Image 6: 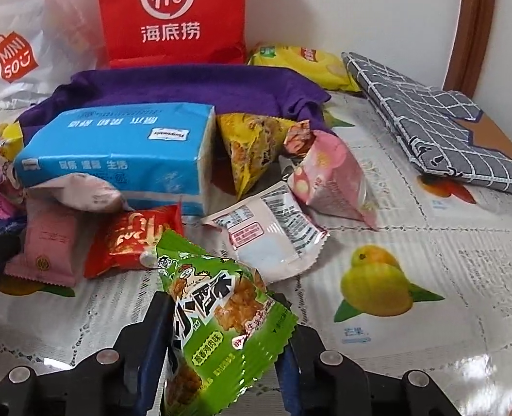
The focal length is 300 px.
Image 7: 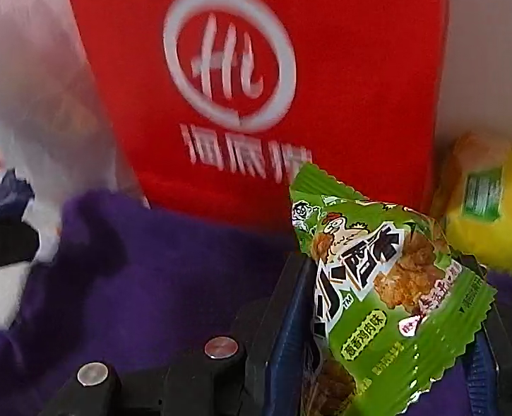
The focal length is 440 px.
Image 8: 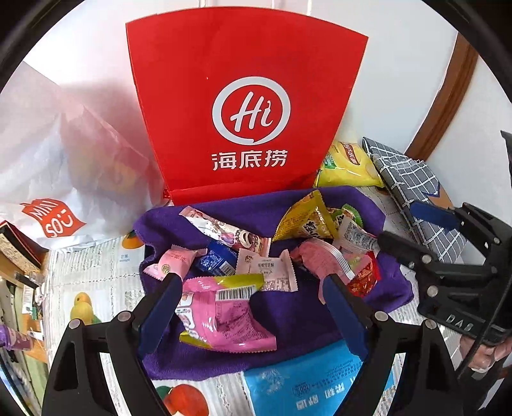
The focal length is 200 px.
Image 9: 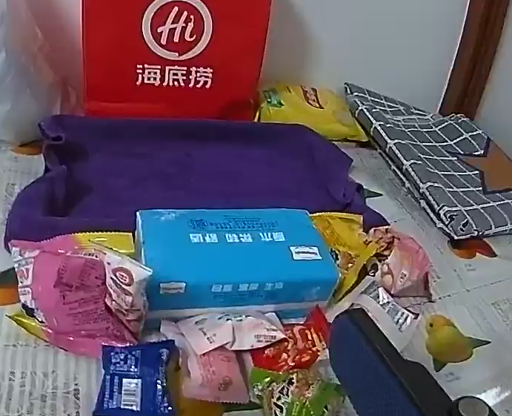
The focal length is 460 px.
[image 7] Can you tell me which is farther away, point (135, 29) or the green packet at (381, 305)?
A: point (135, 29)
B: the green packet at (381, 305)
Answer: A
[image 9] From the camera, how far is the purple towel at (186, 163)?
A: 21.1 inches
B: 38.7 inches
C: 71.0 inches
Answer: A
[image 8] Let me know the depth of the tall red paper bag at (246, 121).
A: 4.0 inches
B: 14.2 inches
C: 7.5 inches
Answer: C
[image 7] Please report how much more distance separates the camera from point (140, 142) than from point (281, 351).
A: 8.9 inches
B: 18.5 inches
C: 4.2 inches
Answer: A
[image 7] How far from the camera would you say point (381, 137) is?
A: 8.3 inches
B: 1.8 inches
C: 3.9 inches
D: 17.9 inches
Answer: A
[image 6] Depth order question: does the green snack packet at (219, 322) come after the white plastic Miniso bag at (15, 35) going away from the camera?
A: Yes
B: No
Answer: B
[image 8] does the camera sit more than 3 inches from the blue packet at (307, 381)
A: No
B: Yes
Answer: B
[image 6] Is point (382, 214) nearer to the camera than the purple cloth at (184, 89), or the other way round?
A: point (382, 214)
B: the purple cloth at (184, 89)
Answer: A
